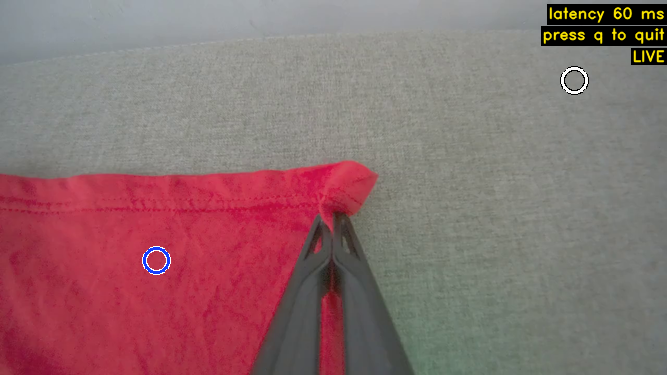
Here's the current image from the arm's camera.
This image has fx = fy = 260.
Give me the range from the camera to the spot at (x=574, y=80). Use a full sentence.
The spot at (x=574, y=80) is at a depth of 15.6 centimetres.
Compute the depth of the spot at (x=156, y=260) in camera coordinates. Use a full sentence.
Seen from the camera, the spot at (x=156, y=260) lies at a depth of 12.3 centimetres.
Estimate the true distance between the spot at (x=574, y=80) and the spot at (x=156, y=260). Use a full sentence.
A string stretched from the spot at (x=574, y=80) to the spot at (x=156, y=260) would measure 26.3 centimetres.
